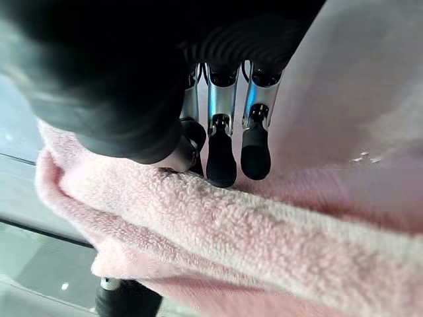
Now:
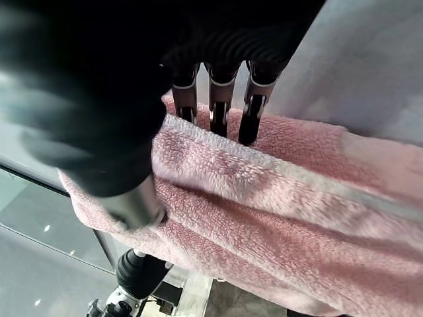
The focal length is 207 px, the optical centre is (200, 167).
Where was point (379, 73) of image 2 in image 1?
[346, 89]
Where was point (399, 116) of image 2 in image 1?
[375, 121]
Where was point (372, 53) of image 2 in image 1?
[334, 73]
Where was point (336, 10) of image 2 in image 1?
hidden
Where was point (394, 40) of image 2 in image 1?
[350, 60]
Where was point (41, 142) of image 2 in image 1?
moved
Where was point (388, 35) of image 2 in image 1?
[345, 57]
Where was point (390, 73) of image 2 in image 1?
[355, 87]
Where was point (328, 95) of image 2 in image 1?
[306, 114]
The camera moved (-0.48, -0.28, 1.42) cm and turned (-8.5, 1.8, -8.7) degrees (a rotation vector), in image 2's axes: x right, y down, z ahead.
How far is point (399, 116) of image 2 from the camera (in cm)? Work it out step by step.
Match in image 1: (375, 121)
Lens distortion: small
With the camera's turn undone = (375, 121) rotated by (8.5, -1.8, 8.7) degrees = (377, 117)
Shift in x = 377 − 399 = -22 px
Pixels from centre = 377 − 200 = 177 px
Depth = (focal length × move right − pixels from centre × move ahead) ÷ shift = (207 × (-0.48) − 177 × 1.42) ÷ (-22) = (-99.36 − 251.34) ÷ (-22) = -350.7 ÷ (-22) = 15.9 cm
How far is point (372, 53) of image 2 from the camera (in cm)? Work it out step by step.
Match in image 1: (334, 73)
Lens distortion: small
With the camera's turn undone = (334, 73) rotated by (8.5, -1.8, 8.7) degrees = (350, 59)
Shift in x = 350 − 372 = -22 px
Pixels from centre = 350 − 200 = 150 px
Depth = (focal length × move right − pixels from centre × move ahead) ÷ shift = (207 × (-0.48) − 150 × 1.42) ÷ (-22) = (-99.36 − 213) ÷ (-22) = -312.36 ÷ (-22) = 14.2 cm
